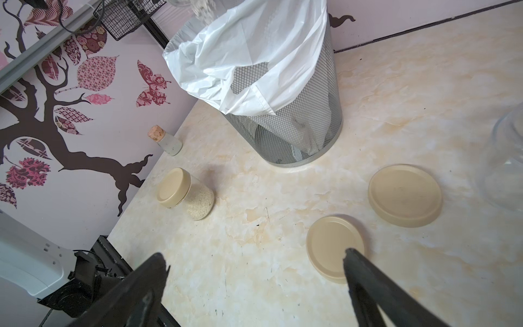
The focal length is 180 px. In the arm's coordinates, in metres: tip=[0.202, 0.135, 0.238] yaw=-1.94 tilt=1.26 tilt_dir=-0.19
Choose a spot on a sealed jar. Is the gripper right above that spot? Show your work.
Sealed jar: at (186, 194)
Spot straight below the gripper: (342, 310)
Gap right in the image ≈ -0.246 m
Gap up in the image ≈ 0.184 m
Image right, in the arm's axes = (cos(yaw), sin(yaw)) = (cos(-1.94), sin(-1.94)) = (-0.361, -0.933)
Image up, in the arm's axes = (-sin(yaw), cos(yaw)) = (0.933, -0.361)
Move = gap right * image right + gap up * image up = -0.246 * (-0.361, -0.933) + 0.184 * (0.933, -0.361) = (0.260, 0.163) m
Target = tip + move = (0.202, 0.135) + (0.260, 0.163) = (0.462, 0.298) m
Distance to move = sqrt(0.260^2 + 0.163^2) = 0.307 m
Lined up (within 0.02 m)? 0.307 >= 0.02, so no
